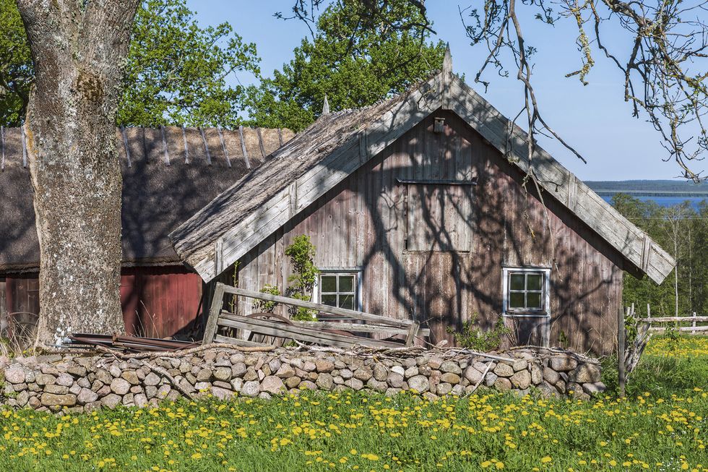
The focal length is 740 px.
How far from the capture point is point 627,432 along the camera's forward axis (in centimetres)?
788

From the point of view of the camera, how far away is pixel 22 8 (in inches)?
406

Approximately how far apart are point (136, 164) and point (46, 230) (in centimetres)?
838

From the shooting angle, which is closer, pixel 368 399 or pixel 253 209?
pixel 368 399

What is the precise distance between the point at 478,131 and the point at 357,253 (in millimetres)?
2854

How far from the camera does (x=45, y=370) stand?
9.32 m

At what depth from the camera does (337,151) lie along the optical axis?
37.8 feet

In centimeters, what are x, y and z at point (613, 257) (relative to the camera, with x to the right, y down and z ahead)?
(450, 38, 1275)

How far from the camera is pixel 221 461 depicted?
6.96 metres

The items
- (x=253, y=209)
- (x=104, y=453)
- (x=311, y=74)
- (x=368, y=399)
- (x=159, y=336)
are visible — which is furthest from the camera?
(x=311, y=74)

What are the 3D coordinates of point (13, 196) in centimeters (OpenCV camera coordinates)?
(-780, -89, 1686)

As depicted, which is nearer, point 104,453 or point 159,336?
point 104,453

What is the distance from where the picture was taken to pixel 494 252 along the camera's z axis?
1262 cm

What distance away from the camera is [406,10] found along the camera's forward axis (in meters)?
10.8

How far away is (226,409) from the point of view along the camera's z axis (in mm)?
9023

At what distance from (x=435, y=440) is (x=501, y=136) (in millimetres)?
6306

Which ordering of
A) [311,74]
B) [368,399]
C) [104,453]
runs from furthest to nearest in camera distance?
[311,74]
[368,399]
[104,453]

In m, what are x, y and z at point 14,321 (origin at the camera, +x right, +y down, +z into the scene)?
(-6.84, 1.72, 14.85)

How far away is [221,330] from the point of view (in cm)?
1199

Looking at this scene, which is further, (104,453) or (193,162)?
(193,162)

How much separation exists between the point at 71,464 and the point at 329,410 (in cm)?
303

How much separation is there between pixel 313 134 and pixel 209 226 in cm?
527

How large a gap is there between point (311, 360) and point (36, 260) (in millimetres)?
8711
